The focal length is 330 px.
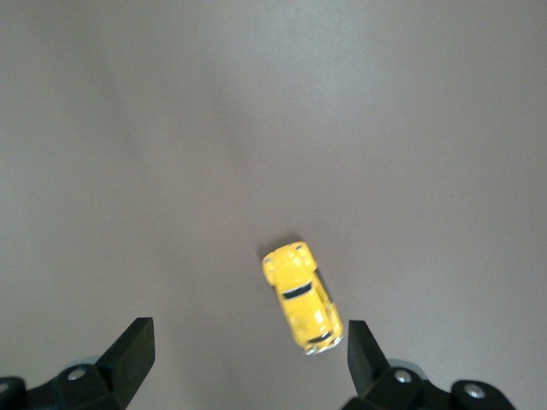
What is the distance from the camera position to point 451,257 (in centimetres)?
31.4

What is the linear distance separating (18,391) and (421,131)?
32.0 centimetres

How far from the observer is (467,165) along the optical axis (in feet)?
0.998

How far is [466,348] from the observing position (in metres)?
0.323

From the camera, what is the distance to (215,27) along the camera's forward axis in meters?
0.302

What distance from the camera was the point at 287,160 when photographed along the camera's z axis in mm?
312

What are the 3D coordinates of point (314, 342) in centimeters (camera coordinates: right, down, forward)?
(3.6, 12.3, 29.9)

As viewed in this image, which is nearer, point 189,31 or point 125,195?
point 189,31

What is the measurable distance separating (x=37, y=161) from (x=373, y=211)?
0.333 metres

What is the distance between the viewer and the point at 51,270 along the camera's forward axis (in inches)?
13.25

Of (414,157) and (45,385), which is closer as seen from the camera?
(45,385)

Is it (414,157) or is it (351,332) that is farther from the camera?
(414,157)

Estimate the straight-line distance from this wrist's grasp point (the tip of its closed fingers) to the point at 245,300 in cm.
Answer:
17.0

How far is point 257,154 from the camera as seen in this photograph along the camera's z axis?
0.313 m

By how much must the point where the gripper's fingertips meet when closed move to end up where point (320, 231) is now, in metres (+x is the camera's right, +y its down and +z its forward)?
(0.054, -0.036, 0.155)

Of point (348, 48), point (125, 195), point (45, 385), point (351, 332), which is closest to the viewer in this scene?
point (45, 385)

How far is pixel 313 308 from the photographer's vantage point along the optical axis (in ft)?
0.953

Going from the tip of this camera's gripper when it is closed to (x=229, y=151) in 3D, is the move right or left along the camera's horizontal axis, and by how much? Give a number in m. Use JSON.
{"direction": "left", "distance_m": 0.033}

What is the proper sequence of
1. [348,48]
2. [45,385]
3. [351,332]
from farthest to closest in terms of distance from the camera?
[348,48], [351,332], [45,385]

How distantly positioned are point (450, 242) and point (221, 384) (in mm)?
270

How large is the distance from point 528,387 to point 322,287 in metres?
0.229

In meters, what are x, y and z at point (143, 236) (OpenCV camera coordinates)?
(-0.132, 0.030, 0.328)

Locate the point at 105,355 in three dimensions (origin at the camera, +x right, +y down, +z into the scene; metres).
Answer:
(-0.060, 0.053, 0.116)

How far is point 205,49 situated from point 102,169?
0.500ft

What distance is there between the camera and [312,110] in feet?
1.005

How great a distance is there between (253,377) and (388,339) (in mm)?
142

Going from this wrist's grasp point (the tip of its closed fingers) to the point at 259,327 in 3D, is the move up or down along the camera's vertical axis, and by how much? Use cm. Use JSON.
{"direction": "down", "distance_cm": 6.2}
